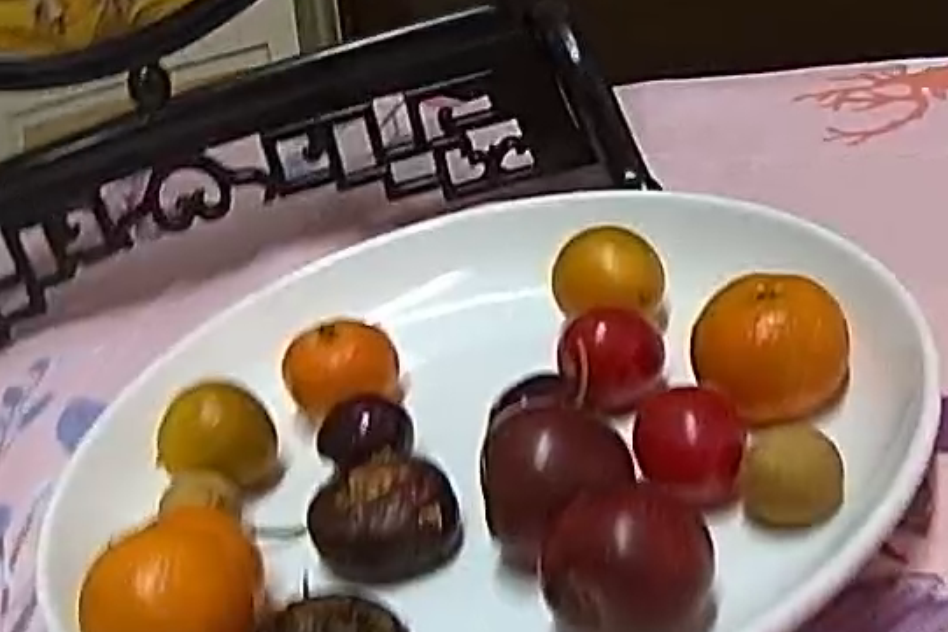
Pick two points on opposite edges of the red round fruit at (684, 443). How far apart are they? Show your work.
Actual span ≈ 2.9 cm
Opposite edges: (633, 430), (743, 458)
Apparent span = sqrt((743 - 633)^2 + (458 - 430)^2) = 114 px
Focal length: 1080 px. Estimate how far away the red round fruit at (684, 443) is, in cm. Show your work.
Depth = focal length * actual span / apparent span = 1080 * 2.9 / 114 = 27.5 cm
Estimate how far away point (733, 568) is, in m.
0.258
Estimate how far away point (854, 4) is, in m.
1.031
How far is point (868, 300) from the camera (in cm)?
30.4
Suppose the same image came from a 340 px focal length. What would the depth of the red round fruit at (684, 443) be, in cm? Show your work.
Depth = focal length * actual span / apparent span = 340 * 2.9 / 114 = 8.6 cm
